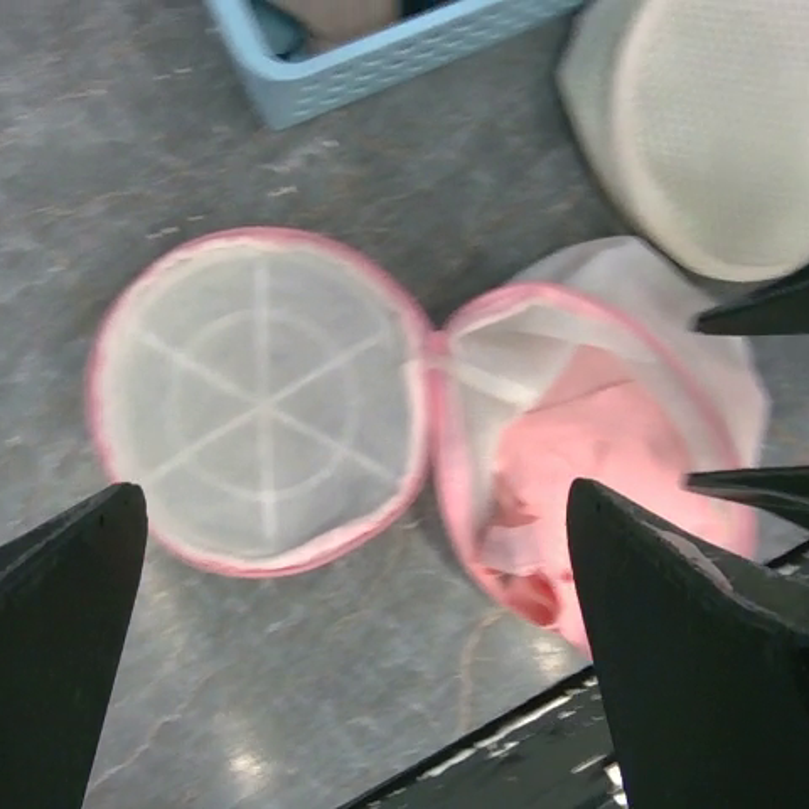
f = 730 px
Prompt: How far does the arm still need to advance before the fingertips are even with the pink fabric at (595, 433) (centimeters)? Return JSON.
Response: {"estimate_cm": 11.7}

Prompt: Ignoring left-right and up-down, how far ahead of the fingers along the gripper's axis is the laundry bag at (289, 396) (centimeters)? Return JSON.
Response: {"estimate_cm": 14.9}

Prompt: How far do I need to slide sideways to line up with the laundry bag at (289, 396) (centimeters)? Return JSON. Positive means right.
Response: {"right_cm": -3.3}

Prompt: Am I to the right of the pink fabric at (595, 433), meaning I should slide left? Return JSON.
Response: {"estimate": false}

